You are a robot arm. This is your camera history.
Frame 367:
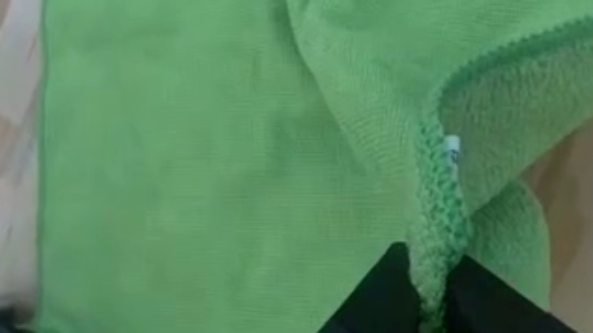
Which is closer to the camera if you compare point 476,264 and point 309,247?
point 476,264
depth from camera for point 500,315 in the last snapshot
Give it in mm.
73
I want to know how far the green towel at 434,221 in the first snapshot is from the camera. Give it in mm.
95
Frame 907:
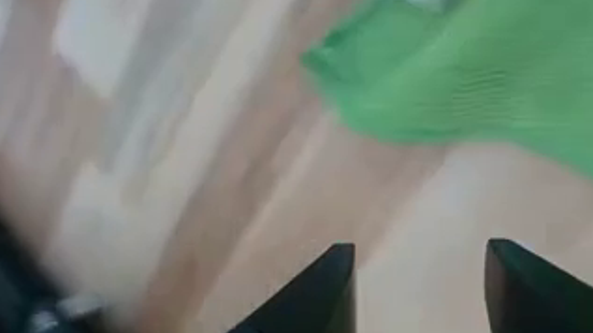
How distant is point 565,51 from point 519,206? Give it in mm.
46
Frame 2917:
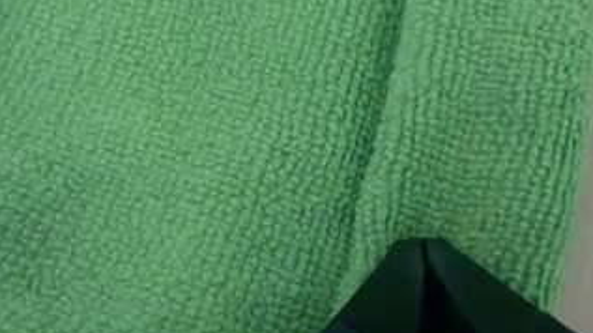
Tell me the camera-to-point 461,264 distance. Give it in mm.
92
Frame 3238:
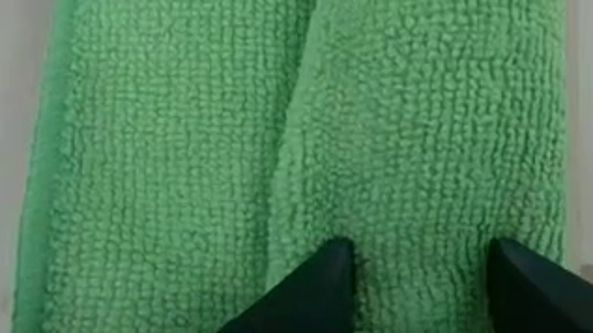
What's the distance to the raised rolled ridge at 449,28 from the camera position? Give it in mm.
105
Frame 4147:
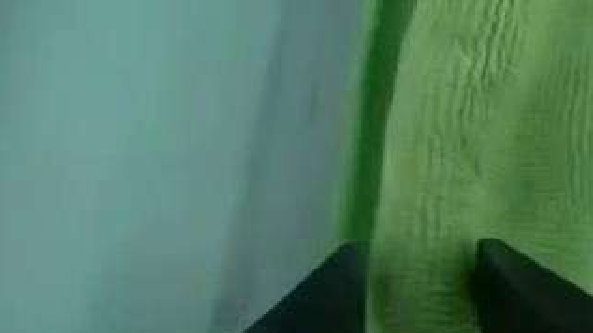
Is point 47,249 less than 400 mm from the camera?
yes
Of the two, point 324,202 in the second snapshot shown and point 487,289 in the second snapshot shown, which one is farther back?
point 324,202 in the second snapshot shown
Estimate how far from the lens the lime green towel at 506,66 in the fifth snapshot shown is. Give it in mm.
112
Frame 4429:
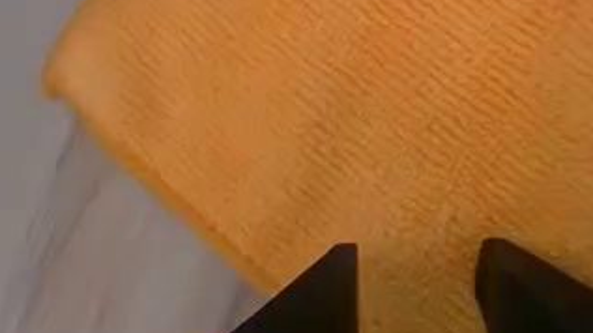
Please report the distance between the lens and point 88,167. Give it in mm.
138
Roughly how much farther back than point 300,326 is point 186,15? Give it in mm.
57
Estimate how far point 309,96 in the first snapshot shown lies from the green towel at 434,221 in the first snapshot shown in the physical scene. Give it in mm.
171
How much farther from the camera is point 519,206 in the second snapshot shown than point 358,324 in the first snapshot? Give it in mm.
98
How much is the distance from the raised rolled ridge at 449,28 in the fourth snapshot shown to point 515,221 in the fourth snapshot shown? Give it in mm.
36
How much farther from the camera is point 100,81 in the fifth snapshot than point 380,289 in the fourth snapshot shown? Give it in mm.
57
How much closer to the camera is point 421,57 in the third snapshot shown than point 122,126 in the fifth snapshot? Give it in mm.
49
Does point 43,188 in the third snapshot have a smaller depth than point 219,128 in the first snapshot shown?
yes
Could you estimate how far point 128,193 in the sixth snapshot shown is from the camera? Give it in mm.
133
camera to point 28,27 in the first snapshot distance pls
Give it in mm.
354
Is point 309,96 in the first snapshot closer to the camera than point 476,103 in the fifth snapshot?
no
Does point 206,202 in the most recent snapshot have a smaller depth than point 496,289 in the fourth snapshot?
no
